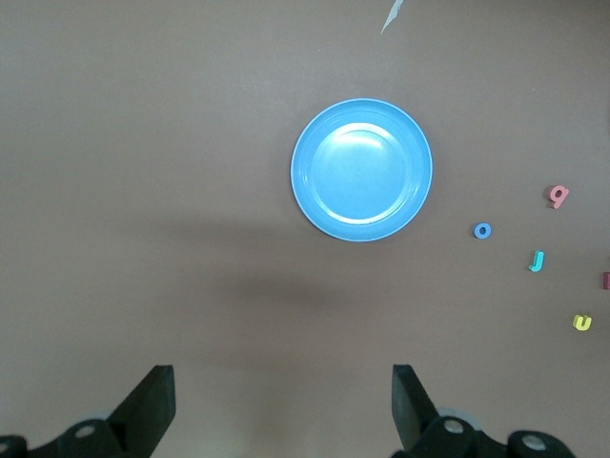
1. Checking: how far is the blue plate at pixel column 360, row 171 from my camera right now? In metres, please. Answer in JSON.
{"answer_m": 0.529}
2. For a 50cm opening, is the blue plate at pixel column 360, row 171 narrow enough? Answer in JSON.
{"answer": true}
